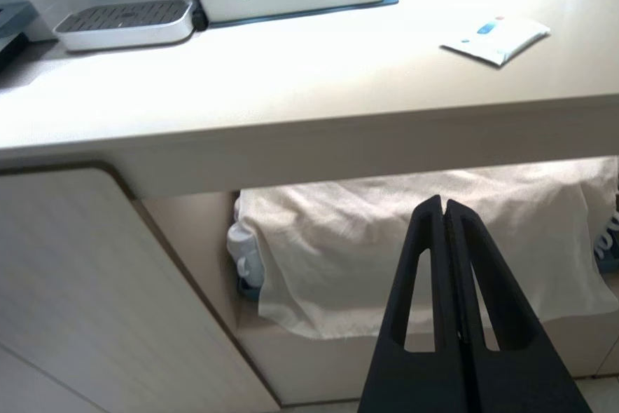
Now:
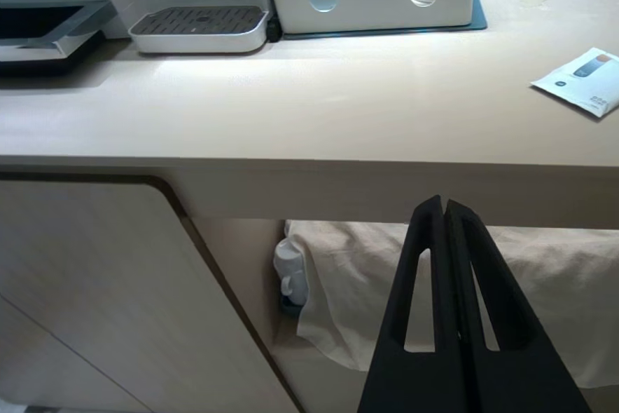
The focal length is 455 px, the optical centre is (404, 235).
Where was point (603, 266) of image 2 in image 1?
[531, 209]
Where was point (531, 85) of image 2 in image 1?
[440, 45]
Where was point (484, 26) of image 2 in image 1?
[396, 0]
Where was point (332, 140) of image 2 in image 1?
[266, 107]
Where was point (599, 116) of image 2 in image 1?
[499, 64]
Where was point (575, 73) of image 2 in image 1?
[477, 32]
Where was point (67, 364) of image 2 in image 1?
[25, 382]
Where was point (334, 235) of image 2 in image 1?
[283, 214]
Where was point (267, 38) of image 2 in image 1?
[194, 28]
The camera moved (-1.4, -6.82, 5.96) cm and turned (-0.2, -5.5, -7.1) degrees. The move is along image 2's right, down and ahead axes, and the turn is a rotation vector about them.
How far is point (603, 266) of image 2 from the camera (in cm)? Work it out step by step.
Match in image 1: (531, 209)
Lens distortion: small
Corrected for the turn = (531, 209) rotated by (0.2, 5.5, 7.1) degrees = (582, 226)
Parallax in y = 226 - 266 = -40 px
Pixels from centre = 226 - 235 = -9 px
Depth = (focal length * move down - pixels from centre * move ahead) / parallax = (455 * (-6.82) - (-9) * 5.96) / (-40) = (-3103.1 - (-53.64)) / (-40) = -3049.46 / (-40) = 76.2 cm
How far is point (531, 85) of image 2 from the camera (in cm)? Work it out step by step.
Match in image 1: (440, 45)
Lens distortion: small
Corrected for the turn = (440, 45) rotated by (0.2, 5.5, 7.1) degrees = (508, 49)
Parallax in y = 49 - 85 = -36 px
Pixels from centre = 49 - 235 = -186 px
Depth = (focal length * move down - pixels from centre * move ahead) / parallax = (455 * (-6.82) - (-186) * 5.96) / (-36) = (-3103.1 - (-1108.56)) / (-36) = -1994.54 / (-36) = 55.4 cm
